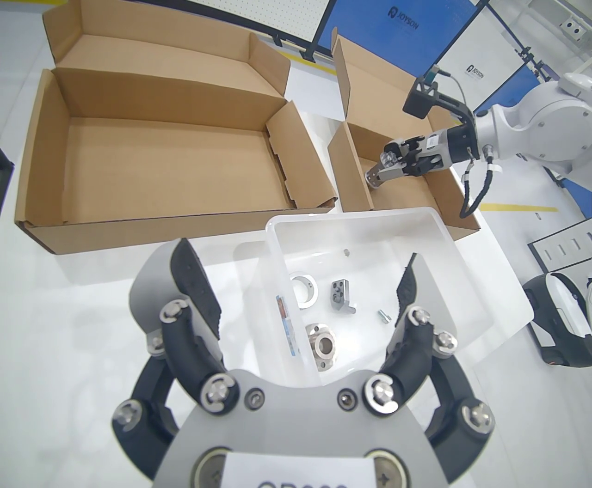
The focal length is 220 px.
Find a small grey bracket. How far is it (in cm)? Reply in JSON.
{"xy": [341, 295], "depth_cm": 31.0}
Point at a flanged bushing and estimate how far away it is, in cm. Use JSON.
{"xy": [323, 348], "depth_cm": 27.5}
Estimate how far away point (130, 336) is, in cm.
21.5
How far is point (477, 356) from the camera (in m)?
0.396
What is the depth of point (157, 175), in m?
0.298
